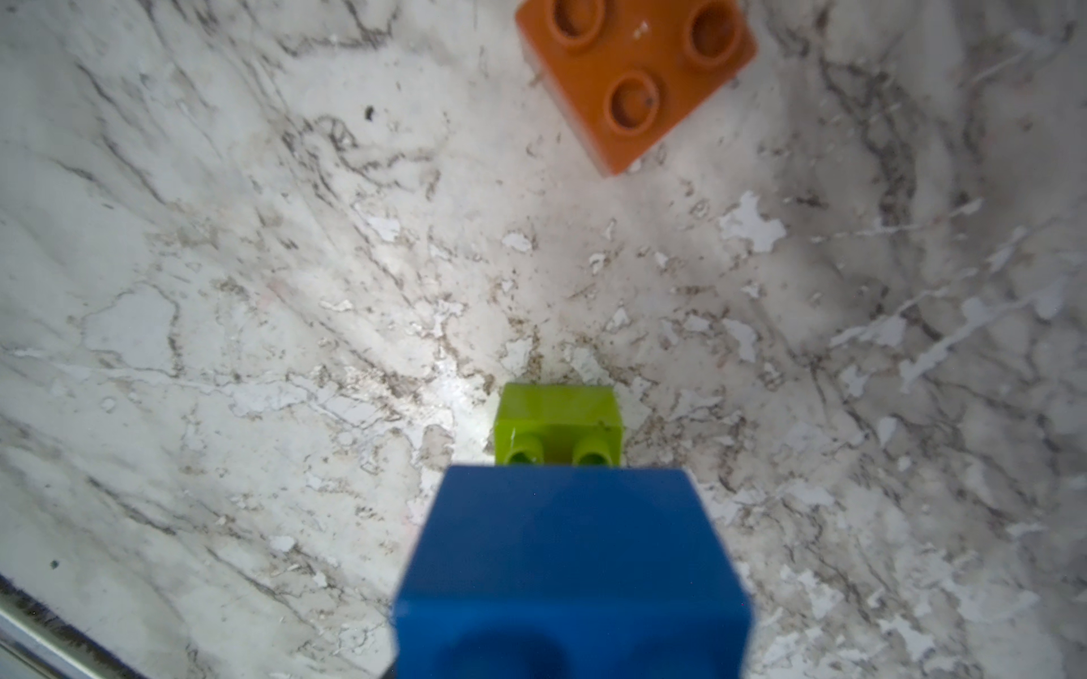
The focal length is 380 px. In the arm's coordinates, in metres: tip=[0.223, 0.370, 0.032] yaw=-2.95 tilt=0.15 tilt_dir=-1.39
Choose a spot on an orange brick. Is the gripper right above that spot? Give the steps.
Orange brick: at (634, 76)
Spot straight below the gripper: (548, 480)
Gap right in the picture ≈ 0.014 m
Gap up in the picture ≈ 0.097 m
Picture right, in the arm's axes = (cos(yaw), sin(yaw)) = (cos(-2.95), sin(-2.95)) = (-0.982, -0.190)
Picture up, in the arm's axes = (-sin(yaw), cos(yaw)) = (0.190, -0.982)
Move = gap right · picture right + gap up · picture up = 0.014 · (-0.982, -0.190) + 0.097 · (0.190, -0.982) = (0.005, -0.098) m
Target = tip + move = (0.223, 0.370) + (0.005, -0.098) = (0.228, 0.272) m
Distance to move = √(0.005² + (-0.098)²) = 0.098 m
Lined up (within 0.02 m)? 0.098 ≥ 0.02, so no
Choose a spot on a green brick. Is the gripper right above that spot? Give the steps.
Green brick: at (557, 422)
Spot straight below the gripper: (548, 480)
Gap right in the picture ≈ 0.002 m
Gap up in the picture ≈ 0.030 m
Picture right, in the arm's axes = (cos(yaw), sin(yaw)) = (cos(-2.95), sin(-2.95)) = (-0.982, -0.190)
Picture up, in the arm's axes = (-sin(yaw), cos(yaw)) = (0.190, -0.982)
Move = gap right · picture right + gap up · picture up = 0.002 · (-0.982, -0.190) + 0.030 · (0.190, -0.982) = (0.004, -0.030) m
Target = tip + move = (0.223, 0.370) + (0.004, -0.030) = (0.227, 0.340) m
Distance to move = √(0.004² + (-0.030)²) = 0.030 m
Lined up (within 0.02 m)? 0.030 ≥ 0.02, so no
